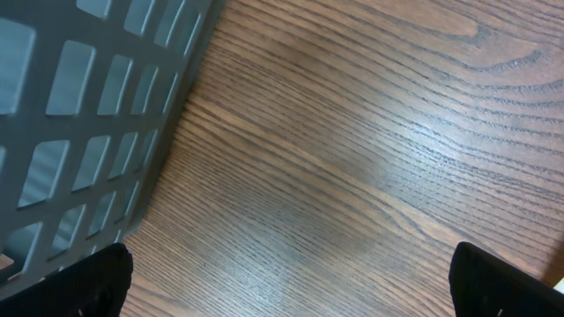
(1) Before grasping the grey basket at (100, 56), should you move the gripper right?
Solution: no
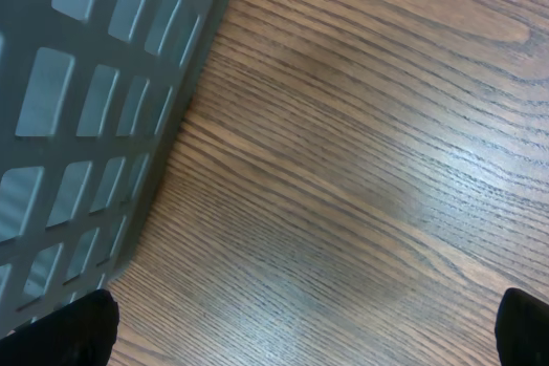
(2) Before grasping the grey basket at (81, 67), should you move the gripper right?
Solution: no
